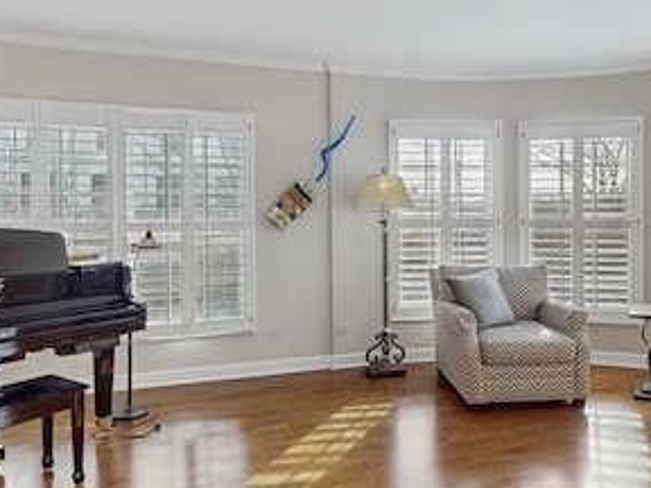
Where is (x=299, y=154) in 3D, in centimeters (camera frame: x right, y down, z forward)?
(-19, -72, 509)

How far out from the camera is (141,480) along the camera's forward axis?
3.21 m

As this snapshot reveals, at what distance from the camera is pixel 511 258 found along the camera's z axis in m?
5.34

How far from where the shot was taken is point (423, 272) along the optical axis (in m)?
5.34

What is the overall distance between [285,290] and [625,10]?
10.3 ft

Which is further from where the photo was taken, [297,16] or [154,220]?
[154,220]

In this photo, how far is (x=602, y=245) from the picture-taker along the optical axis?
5.06m

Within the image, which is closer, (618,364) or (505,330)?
(505,330)

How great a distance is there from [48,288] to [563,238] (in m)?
3.89

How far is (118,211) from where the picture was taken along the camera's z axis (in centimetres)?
467

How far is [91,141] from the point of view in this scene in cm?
461

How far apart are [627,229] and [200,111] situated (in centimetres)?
351

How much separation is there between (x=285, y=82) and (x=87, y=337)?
2613mm

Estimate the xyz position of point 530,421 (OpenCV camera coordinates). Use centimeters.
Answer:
(127, 109, 384)

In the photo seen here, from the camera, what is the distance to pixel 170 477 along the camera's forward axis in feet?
10.5

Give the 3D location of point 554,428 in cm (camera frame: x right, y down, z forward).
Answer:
(137, 109, 370)

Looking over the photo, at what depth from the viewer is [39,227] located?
4.48 meters

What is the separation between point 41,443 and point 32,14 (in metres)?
2.53

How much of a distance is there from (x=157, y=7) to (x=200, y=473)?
8.60ft

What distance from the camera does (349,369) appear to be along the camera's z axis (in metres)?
5.18

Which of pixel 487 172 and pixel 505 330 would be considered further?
pixel 487 172
